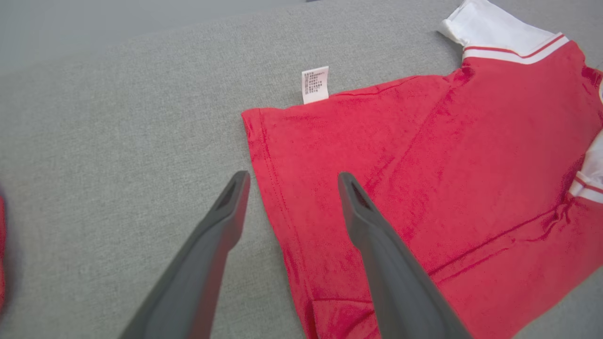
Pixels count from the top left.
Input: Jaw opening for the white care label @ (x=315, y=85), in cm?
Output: Probably around 2.6 centimetres.
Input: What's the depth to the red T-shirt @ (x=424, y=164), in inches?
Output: It's 8.2 inches away.
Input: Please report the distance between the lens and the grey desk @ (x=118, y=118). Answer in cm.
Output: I'd say 22.3 centimetres.
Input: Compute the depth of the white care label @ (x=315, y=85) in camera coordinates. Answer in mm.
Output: Close to 228 millimetres.
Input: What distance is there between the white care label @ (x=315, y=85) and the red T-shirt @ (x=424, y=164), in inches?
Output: My estimate is 5.0 inches.
